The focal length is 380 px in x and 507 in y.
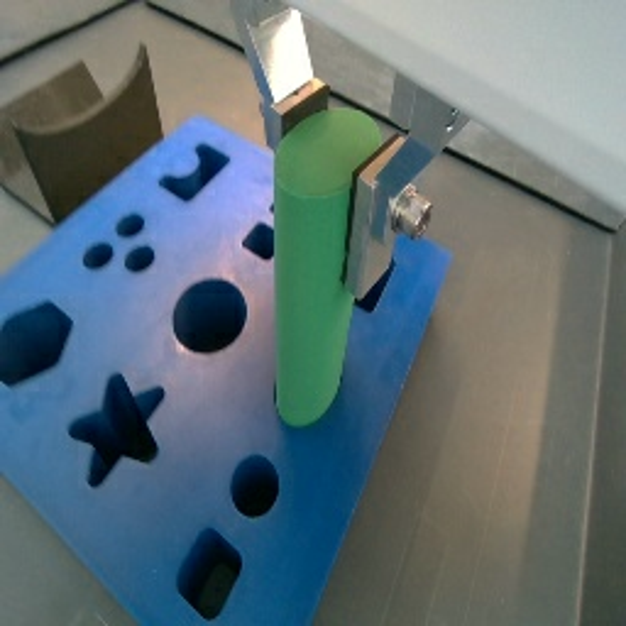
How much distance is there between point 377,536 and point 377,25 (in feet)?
0.67

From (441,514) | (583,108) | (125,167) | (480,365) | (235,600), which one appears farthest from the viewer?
(125,167)

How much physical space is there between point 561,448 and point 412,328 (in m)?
0.13

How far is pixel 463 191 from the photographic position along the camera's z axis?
0.38 m

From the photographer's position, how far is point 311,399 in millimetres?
184

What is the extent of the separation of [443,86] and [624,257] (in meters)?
0.37

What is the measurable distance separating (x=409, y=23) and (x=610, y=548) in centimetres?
25.2

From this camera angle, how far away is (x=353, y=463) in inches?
7.49

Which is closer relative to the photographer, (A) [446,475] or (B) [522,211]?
(A) [446,475]

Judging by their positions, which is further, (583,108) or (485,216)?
(485,216)

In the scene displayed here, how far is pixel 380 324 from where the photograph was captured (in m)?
0.23

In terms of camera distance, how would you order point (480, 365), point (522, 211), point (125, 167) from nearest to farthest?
1. point (480, 365)
2. point (125, 167)
3. point (522, 211)

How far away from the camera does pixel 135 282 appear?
0.23 metres

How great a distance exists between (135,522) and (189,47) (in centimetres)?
46.1

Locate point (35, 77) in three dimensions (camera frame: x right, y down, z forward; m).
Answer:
(-0.307, -0.204, 0.431)

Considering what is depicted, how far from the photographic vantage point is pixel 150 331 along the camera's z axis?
21.9 centimetres

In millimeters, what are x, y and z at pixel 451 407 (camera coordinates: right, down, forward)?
(101, 48, 266)

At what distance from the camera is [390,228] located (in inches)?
4.70

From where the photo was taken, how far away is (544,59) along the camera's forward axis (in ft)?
0.20

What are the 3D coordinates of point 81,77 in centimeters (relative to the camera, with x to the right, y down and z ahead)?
(-22.4, -17.9, 37.9)

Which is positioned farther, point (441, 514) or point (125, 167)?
point (125, 167)

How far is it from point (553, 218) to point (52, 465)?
427mm

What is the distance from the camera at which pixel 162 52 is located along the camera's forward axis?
0.48 m
